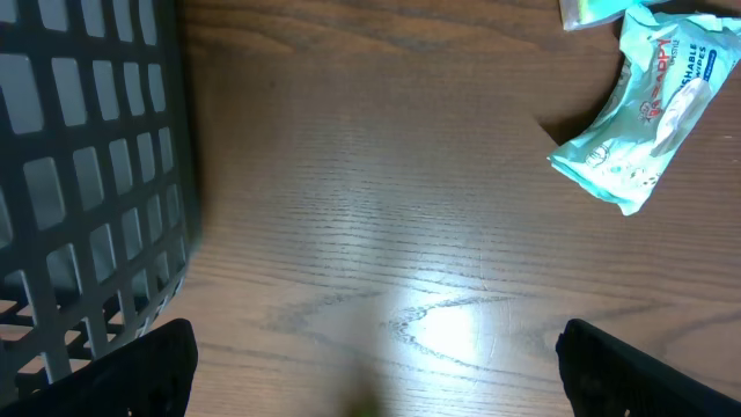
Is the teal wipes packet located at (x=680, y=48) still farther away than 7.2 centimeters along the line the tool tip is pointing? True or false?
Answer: true
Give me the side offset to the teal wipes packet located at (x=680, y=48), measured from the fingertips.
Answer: right: 0.163 meters
